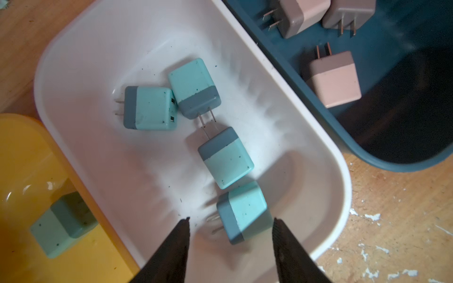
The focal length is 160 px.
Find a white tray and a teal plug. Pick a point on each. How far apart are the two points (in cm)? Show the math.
White tray: pixel (98, 37), depth ≈ 14.1 cm
Teal plug: pixel (245, 210), depth ≈ 15.1 cm
Offset across the image ≈ 19.9 cm
Depth offset = 15.1 − 14.1 = 1.0 cm
Total distance = √(offset across the image² + depth offset²) = √(19.9² + 1.0²) = 19.9 cm
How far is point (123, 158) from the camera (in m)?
0.176
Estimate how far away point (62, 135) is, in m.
0.123
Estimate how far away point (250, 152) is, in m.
0.179
